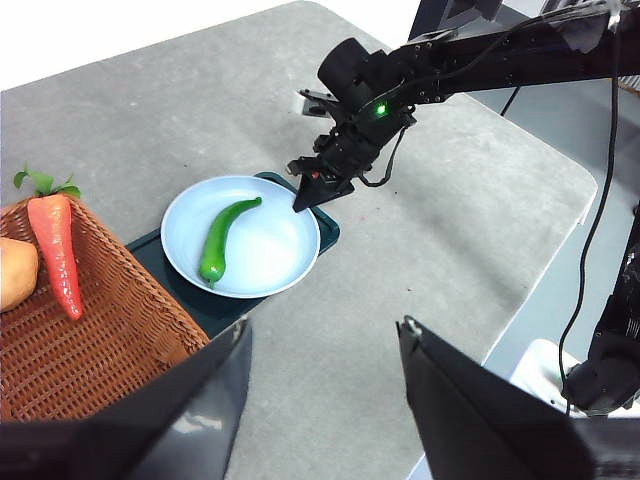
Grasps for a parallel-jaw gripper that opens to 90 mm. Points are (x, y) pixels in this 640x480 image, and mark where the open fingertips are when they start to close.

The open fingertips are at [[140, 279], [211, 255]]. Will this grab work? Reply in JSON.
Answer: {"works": false, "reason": "finger_hits_object"}

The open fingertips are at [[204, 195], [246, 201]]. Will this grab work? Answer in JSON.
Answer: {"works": false, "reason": "too_narrow"}

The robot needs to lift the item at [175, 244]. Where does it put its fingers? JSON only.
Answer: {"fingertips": [[199, 234], [236, 238]]}

